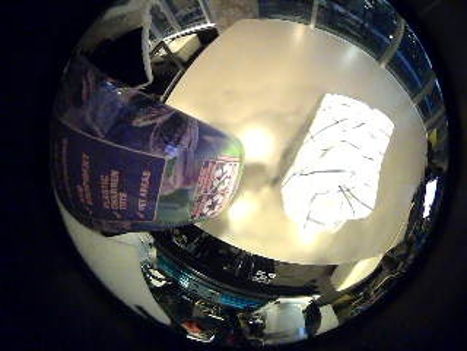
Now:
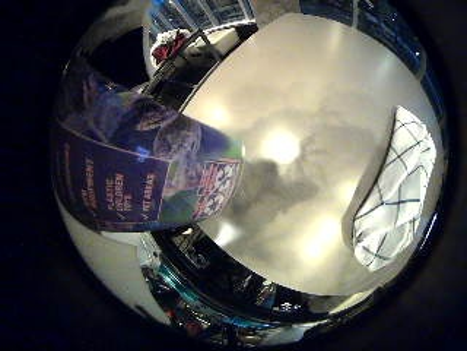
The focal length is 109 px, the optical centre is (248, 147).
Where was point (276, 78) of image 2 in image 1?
[217, 94]
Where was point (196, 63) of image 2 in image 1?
[159, 73]
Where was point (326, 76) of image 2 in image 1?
[255, 86]
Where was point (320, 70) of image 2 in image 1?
[251, 81]
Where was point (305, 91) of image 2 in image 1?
[237, 102]
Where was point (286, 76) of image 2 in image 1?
[224, 92]
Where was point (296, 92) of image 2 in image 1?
[230, 104]
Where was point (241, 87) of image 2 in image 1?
[193, 105]
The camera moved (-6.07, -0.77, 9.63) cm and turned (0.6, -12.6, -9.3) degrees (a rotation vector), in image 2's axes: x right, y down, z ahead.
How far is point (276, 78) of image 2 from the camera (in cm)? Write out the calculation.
Same point in image 1: (217, 94)
Lens distortion: too large to triangulate
Depth ≈ 21.1 cm
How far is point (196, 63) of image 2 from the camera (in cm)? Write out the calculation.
Same point in image 1: (159, 73)
Lens distortion: too large to triangulate
Depth ≈ 163.6 cm
